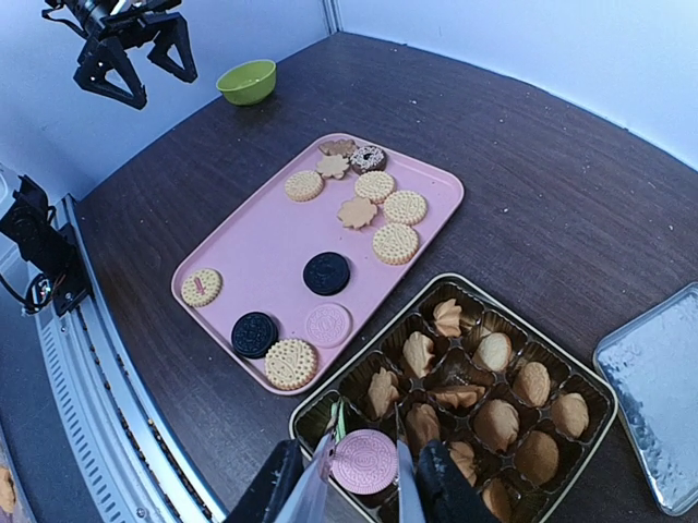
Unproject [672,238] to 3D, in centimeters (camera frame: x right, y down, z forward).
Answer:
(38.1, -2.5, 32.9)

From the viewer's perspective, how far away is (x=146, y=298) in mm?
399

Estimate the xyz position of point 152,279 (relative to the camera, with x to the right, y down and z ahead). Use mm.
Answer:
(-252, 26, 415)

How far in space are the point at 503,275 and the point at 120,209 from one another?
558 mm

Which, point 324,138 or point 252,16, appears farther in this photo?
point 252,16

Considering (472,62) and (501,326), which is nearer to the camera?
(501,326)

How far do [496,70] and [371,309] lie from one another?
0.519 m

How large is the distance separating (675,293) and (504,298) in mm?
207

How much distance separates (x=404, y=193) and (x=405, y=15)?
488mm

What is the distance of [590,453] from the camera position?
19.0 cm

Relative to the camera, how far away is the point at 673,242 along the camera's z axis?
1.070 ft

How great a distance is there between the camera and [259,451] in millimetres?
284

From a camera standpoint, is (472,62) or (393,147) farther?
(472,62)

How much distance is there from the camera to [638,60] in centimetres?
37.5

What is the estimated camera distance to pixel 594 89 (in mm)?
465

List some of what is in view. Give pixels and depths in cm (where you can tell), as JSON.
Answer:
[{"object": "green bowl", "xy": [245, 82]}, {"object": "green disc", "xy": [341, 422], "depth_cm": 24.8}, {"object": "pink cookie", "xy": [362, 461]}, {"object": "silver tin lid", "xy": [654, 393], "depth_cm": 24.3}]

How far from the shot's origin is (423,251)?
37.6cm

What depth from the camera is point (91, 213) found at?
527 millimetres
